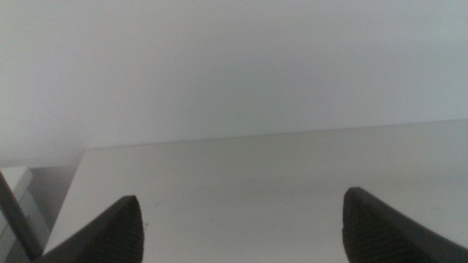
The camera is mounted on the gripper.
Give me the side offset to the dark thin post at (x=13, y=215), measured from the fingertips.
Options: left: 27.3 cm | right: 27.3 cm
left: 27.3 cm
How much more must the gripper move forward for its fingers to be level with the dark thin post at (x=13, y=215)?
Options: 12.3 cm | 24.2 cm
24.2 cm
